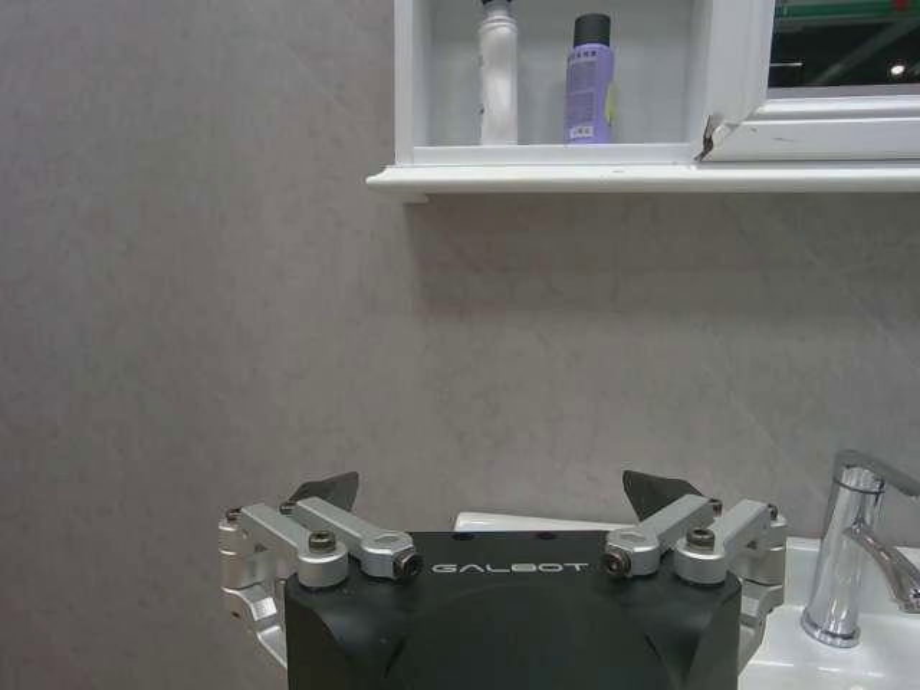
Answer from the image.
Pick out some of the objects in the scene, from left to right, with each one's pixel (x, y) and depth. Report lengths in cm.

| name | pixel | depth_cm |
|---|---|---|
| white bottle | [498, 33] | 52.6 |
| purple bottle | [590, 94] | 52.0 |
| white wall cabinet | [700, 111] | 49.4 |
| chrome faucet | [830, 617] | 55.2 |

